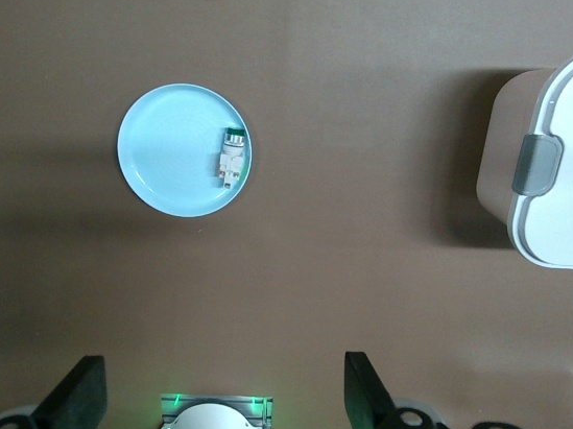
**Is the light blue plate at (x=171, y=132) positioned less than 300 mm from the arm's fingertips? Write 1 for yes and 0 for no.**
0

